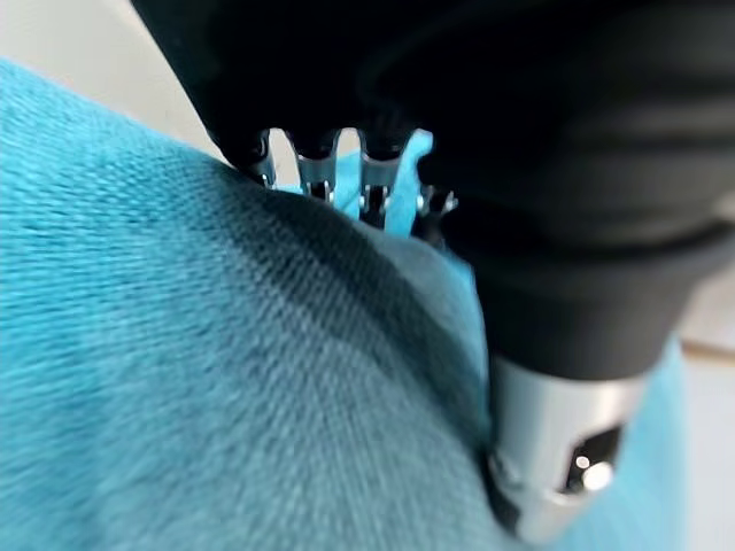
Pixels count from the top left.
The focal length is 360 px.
**Question:** Is pixel (448, 412) at less than 20 centimeters from the camera?
A. Yes B. No
**Answer:** A.

**Question:** Is pixel (125, 440) at less than 2 centimeters from the camera?
A. Yes B. No
**Answer:** B.

**Question:** Is pixel (714, 271) at less than 8.3 centimeters from the camera?
A. No B. Yes
**Answer:** B.

**Question:** Is pixel (102, 300) at less than 5.8 centimeters from the camera?
A. Yes B. No
**Answer:** B.

**Question:** Is pixel (85, 72) at less than 7 centimeters from the camera?
A. No B. Yes
**Answer:** A.

**Question:** Is pixel (111, 194) at less than 5 centimeters from the camera?
A. Yes B. No
**Answer:** B.

**Question:** How far would I have to move to get from pixel (102, 300) to pixel (125, 440) in a straight line?
A. 3.0 centimeters B. 1.8 centimeters C. 0.7 centimeters D. 1.1 centimeters
**Answer:** A.

**Question:** What distance separates pixel (493, 371) from the camera?
A. 11.9 centimeters B. 4.1 centimeters C. 7.0 centimeters
**Answer:** C.

